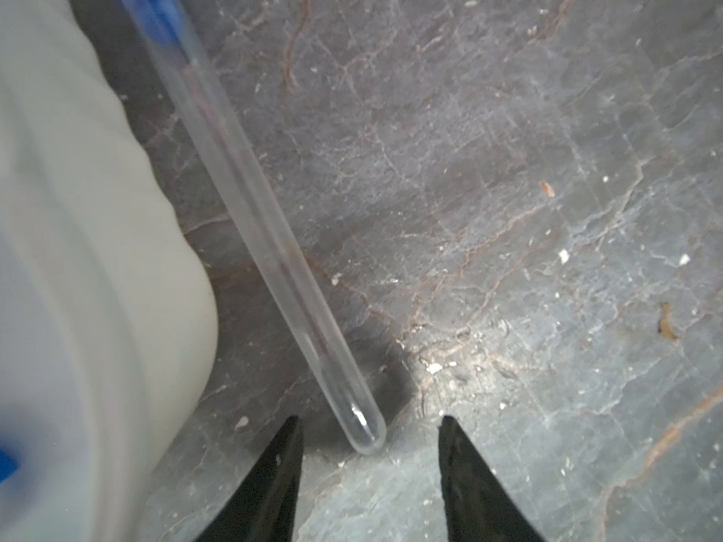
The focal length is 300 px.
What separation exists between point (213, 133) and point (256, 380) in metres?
0.078

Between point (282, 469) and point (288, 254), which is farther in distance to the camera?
point (288, 254)

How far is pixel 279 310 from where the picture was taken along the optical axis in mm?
105

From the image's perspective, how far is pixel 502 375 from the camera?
116 mm

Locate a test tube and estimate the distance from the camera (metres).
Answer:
[258, 225], 0.102 metres

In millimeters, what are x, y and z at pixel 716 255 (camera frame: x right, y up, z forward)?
(145, 6, 120)

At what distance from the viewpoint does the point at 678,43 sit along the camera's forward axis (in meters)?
0.111

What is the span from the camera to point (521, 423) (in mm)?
118

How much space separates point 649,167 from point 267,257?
0.147m

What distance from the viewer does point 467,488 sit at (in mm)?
70

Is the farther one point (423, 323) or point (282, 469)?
point (423, 323)

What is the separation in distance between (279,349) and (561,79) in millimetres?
136

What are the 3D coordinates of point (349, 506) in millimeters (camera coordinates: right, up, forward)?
(-4, -81, 114)

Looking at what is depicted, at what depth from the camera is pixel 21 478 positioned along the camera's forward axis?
10.0 centimetres

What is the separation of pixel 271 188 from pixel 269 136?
0.053ft

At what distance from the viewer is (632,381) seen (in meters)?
0.121

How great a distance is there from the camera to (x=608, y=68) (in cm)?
10.9
